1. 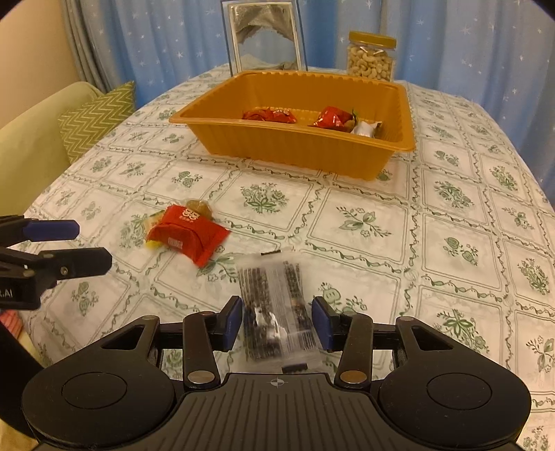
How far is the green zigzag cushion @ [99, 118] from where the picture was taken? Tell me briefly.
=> 30.2 inches, roughly.
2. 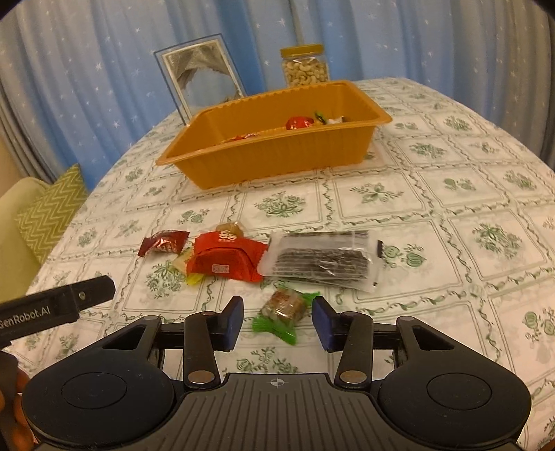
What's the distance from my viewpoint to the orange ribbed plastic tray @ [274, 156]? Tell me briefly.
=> 11.1 inches from the camera.
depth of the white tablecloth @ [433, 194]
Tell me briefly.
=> Close to 8.9 inches.
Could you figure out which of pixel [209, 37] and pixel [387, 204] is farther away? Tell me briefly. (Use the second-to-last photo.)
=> Pixel [209, 37], by depth.
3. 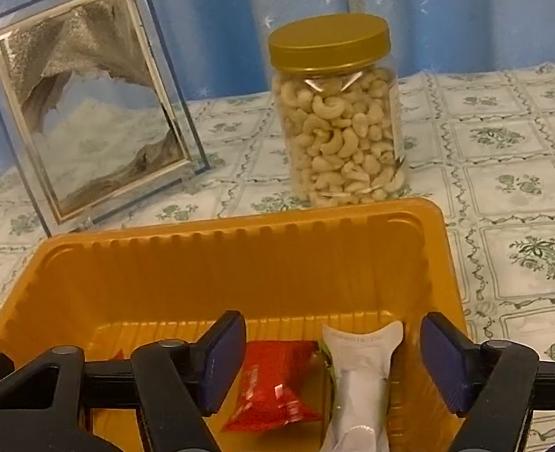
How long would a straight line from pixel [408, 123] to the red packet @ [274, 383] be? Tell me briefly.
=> About 13.3 inches apart.
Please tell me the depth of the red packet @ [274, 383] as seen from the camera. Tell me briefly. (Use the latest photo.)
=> Close to 9.2 inches.
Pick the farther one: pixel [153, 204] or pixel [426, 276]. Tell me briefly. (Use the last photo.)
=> Pixel [153, 204], I'd say.
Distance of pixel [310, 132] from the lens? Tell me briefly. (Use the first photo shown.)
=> 8.6 inches or so.
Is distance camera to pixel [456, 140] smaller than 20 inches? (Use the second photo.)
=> Yes
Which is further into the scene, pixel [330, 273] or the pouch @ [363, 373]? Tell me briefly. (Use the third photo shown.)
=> Pixel [330, 273], I'd say.
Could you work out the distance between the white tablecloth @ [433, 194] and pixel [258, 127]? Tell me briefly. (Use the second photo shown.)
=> Best guess: 12.4 inches.
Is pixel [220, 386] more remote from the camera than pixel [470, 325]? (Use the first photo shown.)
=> No
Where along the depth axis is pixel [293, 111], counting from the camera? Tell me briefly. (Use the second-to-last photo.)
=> Roughly 16.0 inches.
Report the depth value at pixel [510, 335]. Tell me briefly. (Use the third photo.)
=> 10.0 inches.
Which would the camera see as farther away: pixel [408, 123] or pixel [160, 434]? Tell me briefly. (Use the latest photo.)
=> pixel [408, 123]
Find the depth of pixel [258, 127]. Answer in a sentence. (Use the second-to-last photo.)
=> It's roughly 16.8 inches from the lens.
